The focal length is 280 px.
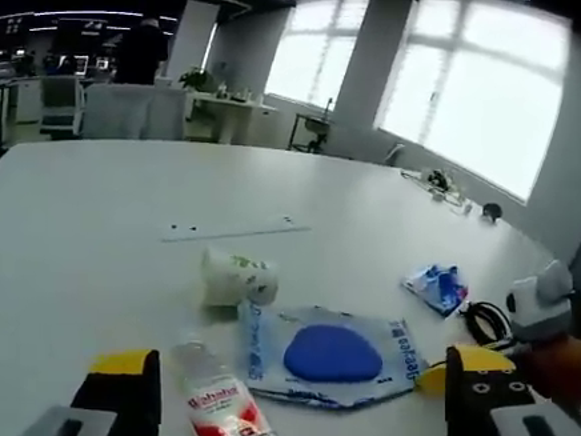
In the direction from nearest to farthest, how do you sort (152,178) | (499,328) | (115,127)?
(499,328) < (152,178) < (115,127)

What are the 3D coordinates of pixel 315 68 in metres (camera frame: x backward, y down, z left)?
(-3.519, -2.083, -0.322)

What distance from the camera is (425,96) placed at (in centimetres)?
232.5

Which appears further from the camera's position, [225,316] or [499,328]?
[499,328]

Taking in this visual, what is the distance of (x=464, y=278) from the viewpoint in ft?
1.800

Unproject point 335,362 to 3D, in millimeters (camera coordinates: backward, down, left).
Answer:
(-263, 149, -45)

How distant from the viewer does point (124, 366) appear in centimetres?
7.7

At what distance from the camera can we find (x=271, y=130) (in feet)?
11.505

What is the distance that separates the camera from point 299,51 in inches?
148.27

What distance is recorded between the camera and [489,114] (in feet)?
6.034

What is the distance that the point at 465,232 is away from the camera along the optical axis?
0.879m

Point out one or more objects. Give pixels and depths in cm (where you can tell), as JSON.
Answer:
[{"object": "white table", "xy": [56, 246]}, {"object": "paper cup", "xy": [235, 278], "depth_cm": 28.2}]

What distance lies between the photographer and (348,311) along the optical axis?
14.25 inches

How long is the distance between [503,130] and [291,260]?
2.352 m

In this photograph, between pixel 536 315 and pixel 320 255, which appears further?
pixel 320 255

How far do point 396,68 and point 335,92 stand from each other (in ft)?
3.063

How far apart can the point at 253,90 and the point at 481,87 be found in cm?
383.3

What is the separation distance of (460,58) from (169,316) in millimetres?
2891
